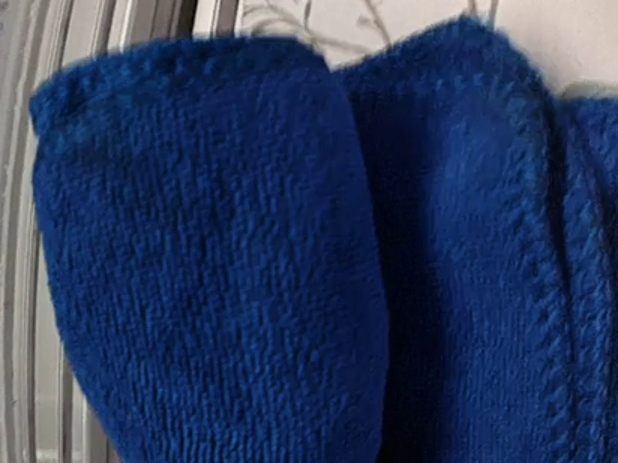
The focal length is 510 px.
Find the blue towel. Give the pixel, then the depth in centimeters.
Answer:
[222,306], 6.9 centimeters

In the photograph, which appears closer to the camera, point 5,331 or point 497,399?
point 497,399

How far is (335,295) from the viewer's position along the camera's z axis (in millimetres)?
71

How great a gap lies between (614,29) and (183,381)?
9.6 centimetres

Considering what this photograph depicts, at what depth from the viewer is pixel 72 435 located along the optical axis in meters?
0.168

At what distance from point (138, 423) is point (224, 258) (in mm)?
28

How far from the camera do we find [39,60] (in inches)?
6.98

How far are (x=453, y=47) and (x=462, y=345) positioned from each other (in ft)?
0.179

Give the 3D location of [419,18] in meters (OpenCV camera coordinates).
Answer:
(0.024, -0.045, 0.100)

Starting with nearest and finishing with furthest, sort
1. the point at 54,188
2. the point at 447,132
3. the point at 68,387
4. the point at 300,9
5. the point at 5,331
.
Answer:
the point at 54,188 → the point at 447,132 → the point at 300,9 → the point at 68,387 → the point at 5,331

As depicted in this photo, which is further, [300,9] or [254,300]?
[300,9]

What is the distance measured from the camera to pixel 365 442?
7.2cm

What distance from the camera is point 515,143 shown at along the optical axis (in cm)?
8.0

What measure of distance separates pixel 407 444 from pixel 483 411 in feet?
0.053

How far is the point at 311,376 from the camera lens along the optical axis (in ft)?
0.223

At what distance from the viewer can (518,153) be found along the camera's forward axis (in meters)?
0.080

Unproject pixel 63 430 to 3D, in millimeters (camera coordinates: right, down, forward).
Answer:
(-94, 77, 171)

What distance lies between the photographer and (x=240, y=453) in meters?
0.066
